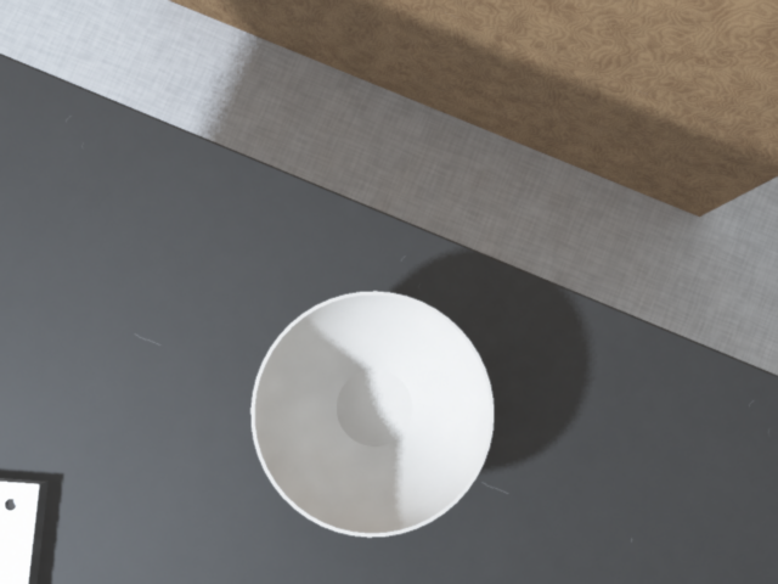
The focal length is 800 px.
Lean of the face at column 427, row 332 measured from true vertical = 28°
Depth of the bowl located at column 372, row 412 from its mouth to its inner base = 8.7 cm
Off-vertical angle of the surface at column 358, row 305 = 20°
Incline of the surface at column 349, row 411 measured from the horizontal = 0°
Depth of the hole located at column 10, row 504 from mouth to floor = 0.7 cm
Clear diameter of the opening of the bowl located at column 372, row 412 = 16.4 cm
